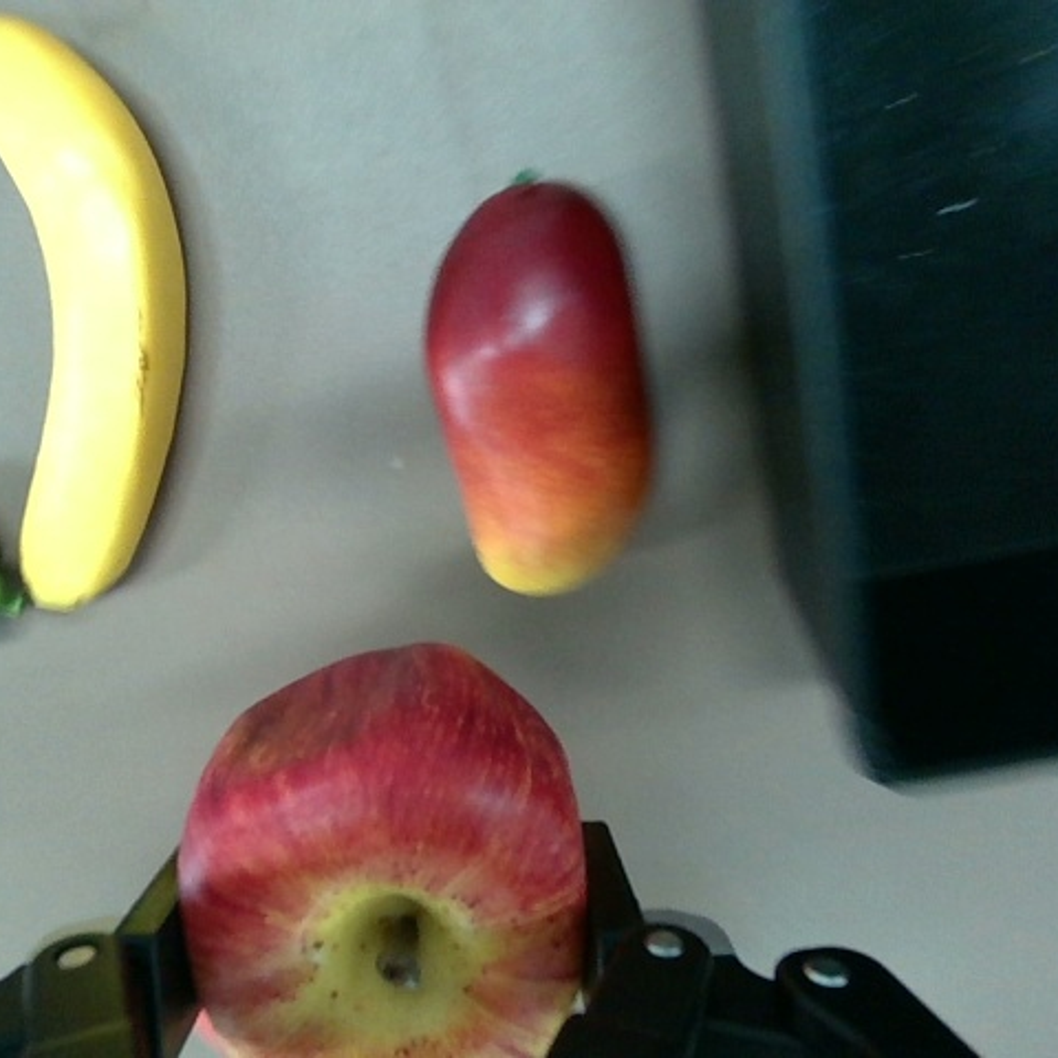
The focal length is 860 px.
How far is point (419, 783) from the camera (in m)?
0.124
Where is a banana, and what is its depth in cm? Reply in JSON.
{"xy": [73, 148], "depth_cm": 23.8}
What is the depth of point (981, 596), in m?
0.277
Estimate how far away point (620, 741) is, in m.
0.328
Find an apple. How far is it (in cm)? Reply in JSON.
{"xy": [382, 854], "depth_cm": 12.1}
